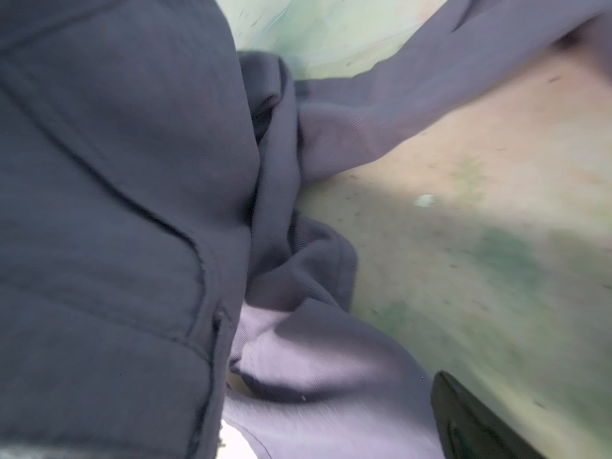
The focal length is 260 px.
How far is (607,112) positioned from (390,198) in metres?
0.130

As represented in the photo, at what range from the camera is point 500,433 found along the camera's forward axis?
6.3cm

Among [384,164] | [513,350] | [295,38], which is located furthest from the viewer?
[295,38]

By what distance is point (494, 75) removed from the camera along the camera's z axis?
0.174 metres

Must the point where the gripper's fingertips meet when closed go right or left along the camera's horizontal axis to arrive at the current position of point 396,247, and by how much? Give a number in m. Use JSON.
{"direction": "right", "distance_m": 0.068}

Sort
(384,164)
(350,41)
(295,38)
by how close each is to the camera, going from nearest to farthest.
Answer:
1. (384,164)
2. (350,41)
3. (295,38)

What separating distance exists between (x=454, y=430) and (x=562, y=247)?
13.5 cm

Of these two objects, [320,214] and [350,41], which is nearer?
[320,214]

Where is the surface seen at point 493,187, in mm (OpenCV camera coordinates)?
(125, -26, 171)

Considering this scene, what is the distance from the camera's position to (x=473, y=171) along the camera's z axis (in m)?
0.179

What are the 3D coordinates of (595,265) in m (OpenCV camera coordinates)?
(0.160, 0.018, 0.139)

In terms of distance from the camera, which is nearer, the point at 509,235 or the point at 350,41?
the point at 509,235

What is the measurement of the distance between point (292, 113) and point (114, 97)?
147 mm

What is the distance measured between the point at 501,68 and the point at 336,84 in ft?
0.431

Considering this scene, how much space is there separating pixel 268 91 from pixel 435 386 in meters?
0.206

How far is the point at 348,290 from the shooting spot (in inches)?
7.82

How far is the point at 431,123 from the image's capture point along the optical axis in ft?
0.655

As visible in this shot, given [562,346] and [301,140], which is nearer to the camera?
[562,346]

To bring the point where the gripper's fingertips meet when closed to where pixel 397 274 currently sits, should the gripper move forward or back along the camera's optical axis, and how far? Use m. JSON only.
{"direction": "forward", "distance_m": 0.094}

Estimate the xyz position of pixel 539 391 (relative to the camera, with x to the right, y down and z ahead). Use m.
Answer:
(0.129, 0.083, 0.137)

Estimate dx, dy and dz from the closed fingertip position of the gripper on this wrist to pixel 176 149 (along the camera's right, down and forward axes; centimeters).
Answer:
(-5.8, -8.7, 2.6)

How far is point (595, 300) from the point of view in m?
0.135

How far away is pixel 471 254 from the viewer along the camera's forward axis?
0.168 meters

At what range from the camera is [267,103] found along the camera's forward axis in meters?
0.211

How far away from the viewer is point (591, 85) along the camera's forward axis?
0.159 meters

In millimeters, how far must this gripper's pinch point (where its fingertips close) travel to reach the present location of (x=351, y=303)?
111

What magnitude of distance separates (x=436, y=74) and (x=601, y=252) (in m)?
0.145
